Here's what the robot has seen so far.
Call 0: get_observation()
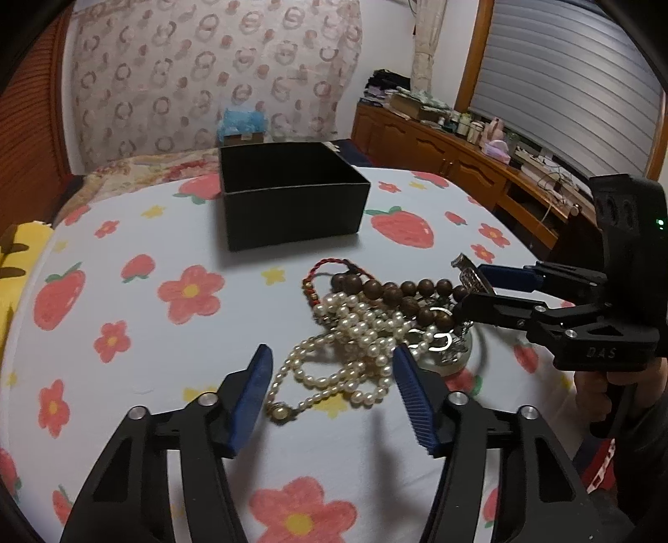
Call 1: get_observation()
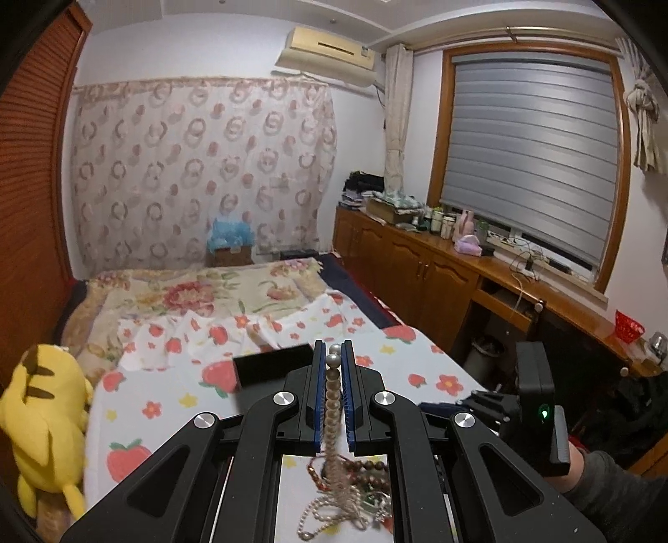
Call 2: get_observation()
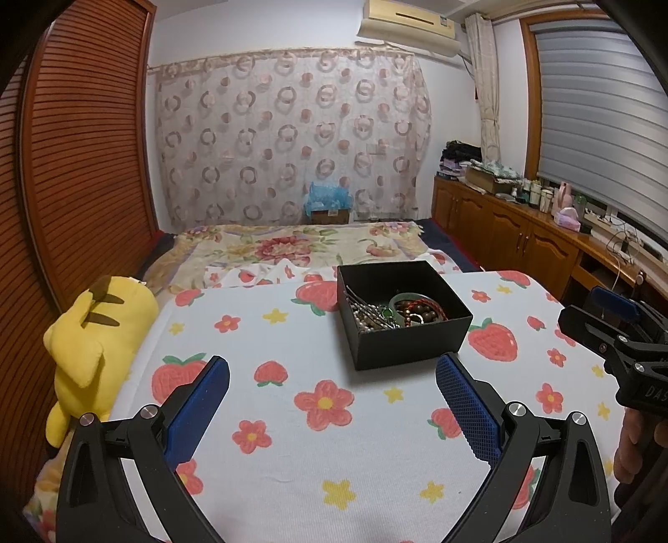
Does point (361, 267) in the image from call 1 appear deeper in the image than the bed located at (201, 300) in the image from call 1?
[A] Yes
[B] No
A

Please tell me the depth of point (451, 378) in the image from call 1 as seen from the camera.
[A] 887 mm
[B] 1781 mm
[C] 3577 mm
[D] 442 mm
D

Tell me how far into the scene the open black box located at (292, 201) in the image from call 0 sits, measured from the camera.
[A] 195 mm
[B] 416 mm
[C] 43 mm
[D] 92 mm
A

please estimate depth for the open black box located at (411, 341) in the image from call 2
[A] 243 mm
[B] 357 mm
A

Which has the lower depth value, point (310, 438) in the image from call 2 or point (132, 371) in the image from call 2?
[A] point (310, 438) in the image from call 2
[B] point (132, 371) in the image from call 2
A

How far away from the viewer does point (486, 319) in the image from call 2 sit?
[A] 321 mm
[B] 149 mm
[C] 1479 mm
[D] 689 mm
A

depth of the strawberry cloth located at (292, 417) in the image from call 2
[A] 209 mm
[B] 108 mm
A

